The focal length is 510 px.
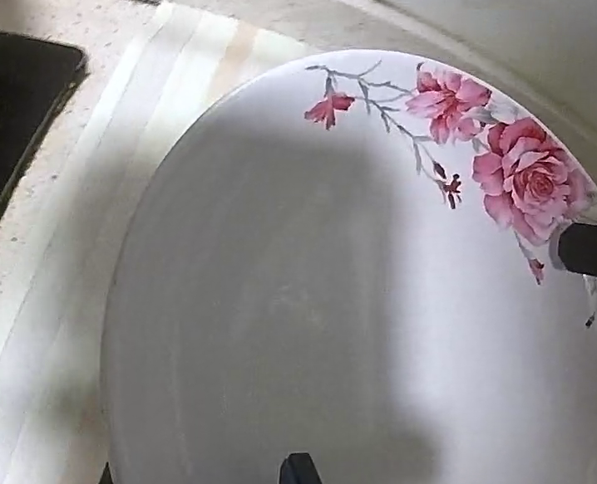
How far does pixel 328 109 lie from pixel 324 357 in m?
0.077

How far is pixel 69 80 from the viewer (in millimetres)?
244

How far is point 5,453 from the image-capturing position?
163mm

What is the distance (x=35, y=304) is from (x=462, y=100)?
0.620ft

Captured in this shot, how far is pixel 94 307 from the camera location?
20.1cm

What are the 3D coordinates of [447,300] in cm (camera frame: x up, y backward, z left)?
(-1.9, -17.6, -5.3)

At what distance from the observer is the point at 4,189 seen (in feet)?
0.683

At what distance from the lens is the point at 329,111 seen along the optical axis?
15.8 cm

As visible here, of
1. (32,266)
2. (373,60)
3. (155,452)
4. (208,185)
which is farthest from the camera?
(32,266)

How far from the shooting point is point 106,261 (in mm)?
210

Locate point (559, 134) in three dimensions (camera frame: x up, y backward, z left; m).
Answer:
(0.082, -0.325, -0.186)

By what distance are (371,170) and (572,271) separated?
0.092 meters

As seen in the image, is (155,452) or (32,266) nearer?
(155,452)

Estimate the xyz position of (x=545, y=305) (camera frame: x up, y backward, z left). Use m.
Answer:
(-0.021, -0.183, -0.097)

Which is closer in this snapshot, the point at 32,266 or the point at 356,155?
the point at 356,155

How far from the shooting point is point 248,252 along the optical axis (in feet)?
0.483

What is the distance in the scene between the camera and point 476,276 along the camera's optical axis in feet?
0.593

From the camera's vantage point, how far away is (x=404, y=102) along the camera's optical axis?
0.173 m

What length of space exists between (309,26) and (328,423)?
0.797 feet

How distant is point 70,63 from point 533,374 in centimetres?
26.6

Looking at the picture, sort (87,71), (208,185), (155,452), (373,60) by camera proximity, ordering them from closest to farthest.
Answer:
(155,452)
(208,185)
(373,60)
(87,71)

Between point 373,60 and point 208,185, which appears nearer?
point 208,185

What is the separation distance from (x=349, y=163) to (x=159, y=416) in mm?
103
